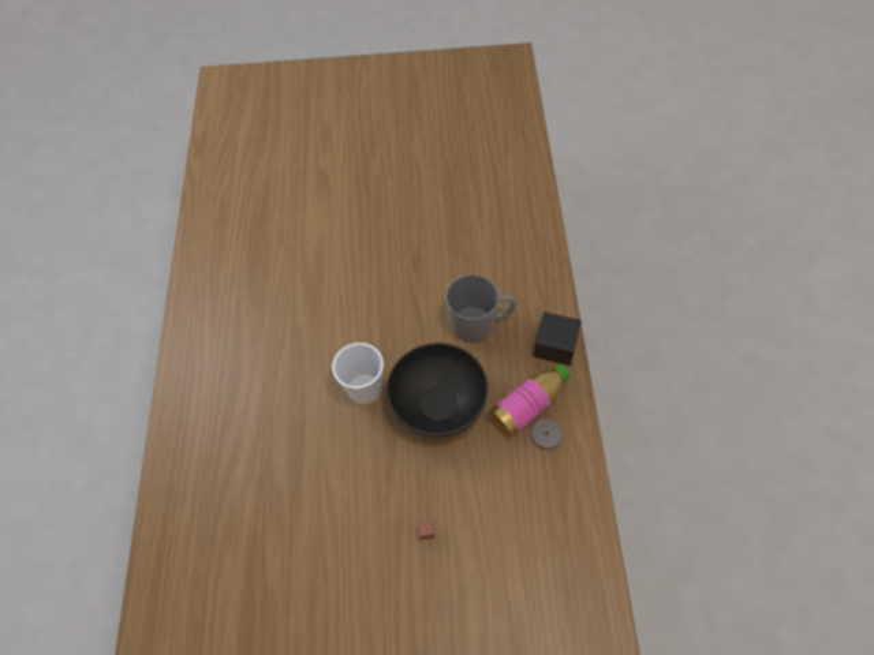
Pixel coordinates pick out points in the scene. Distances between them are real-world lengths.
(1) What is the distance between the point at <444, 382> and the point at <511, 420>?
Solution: 14.3cm
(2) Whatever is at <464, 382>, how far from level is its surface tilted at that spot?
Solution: 36°
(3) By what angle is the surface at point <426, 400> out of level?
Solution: 2°
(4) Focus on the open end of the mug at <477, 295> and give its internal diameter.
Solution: 8.3cm
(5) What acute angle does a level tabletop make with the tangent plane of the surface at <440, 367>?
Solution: 39°
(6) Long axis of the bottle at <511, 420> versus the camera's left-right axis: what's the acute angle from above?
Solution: 40°
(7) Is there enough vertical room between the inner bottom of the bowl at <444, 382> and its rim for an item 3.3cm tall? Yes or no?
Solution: yes
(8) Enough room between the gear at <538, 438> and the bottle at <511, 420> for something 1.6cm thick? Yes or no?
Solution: no
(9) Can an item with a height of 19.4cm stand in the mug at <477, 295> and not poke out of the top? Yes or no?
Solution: no
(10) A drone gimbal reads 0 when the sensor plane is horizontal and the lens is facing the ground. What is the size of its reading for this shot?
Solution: 30°
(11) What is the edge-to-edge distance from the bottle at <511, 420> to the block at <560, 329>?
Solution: 1.8cm
